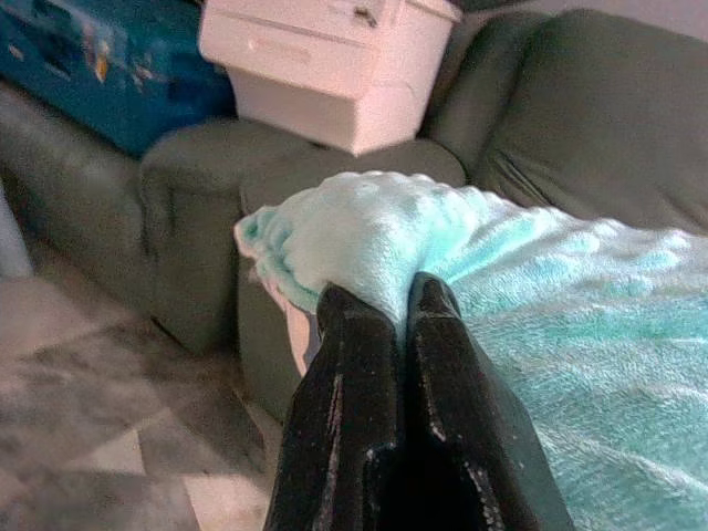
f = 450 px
Operator: Which is nearer to us in this shot, pixel <6, 443> or pixel <455, 280>?
Robot: Pixel <455, 280>.
Operator: distance from camera to pixel <227, 386>?
Robot: 1066mm.
Operator: 30mm — is pixel <591, 446> closer than that to the camera?
Robot: Nope.
Operator: What's the camera depth reading for pixel <158, 405>?
Robot: 985mm.
Operator: From where this photo was taken, how far away is pixel <658, 212>?
Robot: 893mm.
Operator: What's the camera depth reading for pixel <94, 139>?
Robot: 937mm.
Operator: How far do you reckon pixel <6, 443> is from pixel <658, 212>?
Robot: 1354mm.
